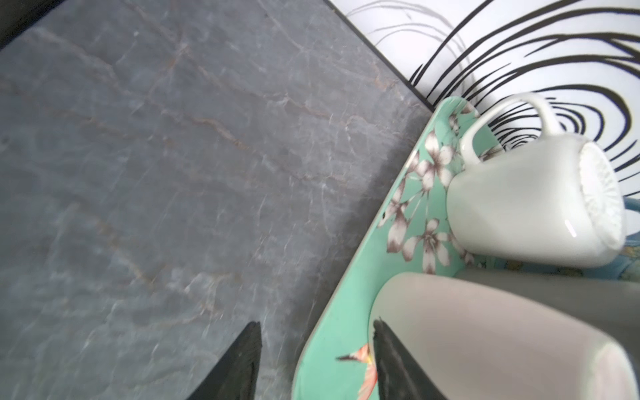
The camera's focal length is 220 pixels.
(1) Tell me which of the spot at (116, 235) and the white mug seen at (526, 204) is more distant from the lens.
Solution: I think the white mug seen at (526, 204).
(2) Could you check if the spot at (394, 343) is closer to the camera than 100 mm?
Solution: yes
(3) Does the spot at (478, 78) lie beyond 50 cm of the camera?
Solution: no
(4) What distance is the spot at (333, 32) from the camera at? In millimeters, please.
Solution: Somewhere near 194 mm.
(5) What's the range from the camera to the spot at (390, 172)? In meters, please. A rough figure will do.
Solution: About 0.20 m.
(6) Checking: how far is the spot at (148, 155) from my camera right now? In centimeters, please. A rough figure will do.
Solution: Roughly 12 cm from the viewpoint.
